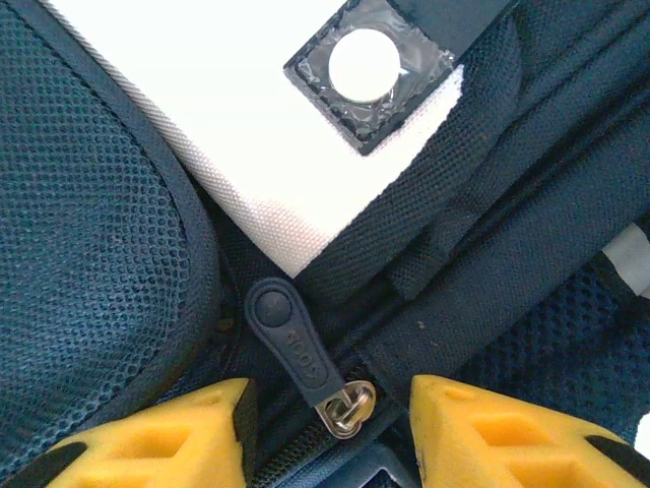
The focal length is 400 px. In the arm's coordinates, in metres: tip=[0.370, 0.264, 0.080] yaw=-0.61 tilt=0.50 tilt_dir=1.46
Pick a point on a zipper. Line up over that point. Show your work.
Zipper: at (276, 312)
Where the gripper would land: (333, 394)
Error right in the picture ≈ -0.010 m
Error up in the picture ≈ 0.021 m
Picture right, in the arm's axes = (cos(yaw), sin(yaw)) = (cos(-0.61), sin(-0.61)) = (0.820, -0.573)
Picture up, in the arm's axes = (-sin(yaw), cos(yaw)) = (0.573, 0.820)
Move = error right × picture right + error up × picture up = -0.010 × (0.820, -0.573) + 0.021 × (0.573, 0.820) = (0.004, 0.023) m
Goal = tip + move = (0.370, 0.264) + (0.004, 0.023) = (0.374, 0.287) m
Distance to move = √(0.004² + 0.023²) = 0.023 m
Already lined up (within 0.02 m)? 0.023 ≥ 0.02, so no
